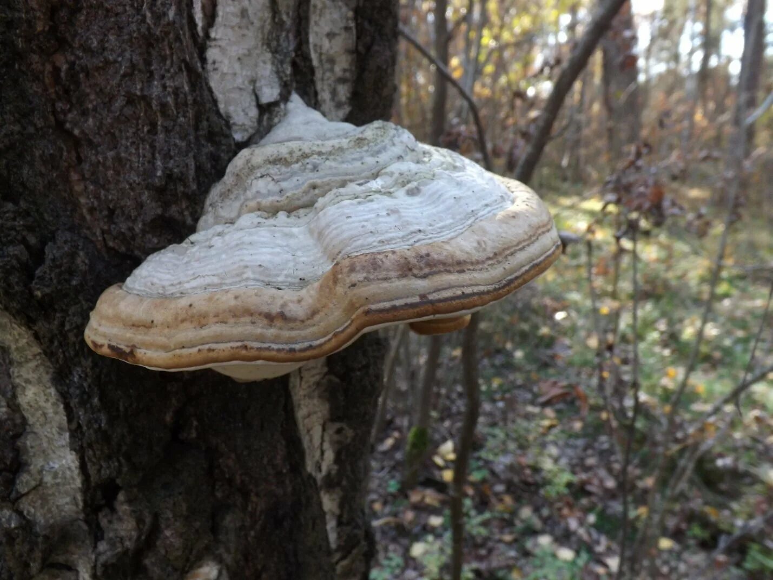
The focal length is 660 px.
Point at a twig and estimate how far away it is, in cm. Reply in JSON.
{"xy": [601, 349], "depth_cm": 94.4}
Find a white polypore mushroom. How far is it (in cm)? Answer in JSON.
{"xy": [325, 250], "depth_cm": 34.7}
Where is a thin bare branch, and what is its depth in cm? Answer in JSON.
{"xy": [461, 92], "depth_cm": 63.5}
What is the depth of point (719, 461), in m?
1.017
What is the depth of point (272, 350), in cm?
32.3
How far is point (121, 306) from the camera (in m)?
0.346
